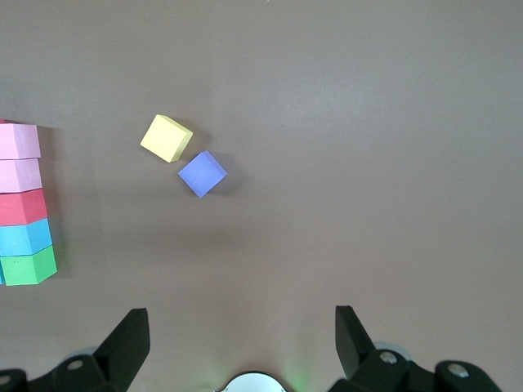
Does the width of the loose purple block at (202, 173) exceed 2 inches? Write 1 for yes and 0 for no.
1
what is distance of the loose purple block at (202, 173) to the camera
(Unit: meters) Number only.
0.57
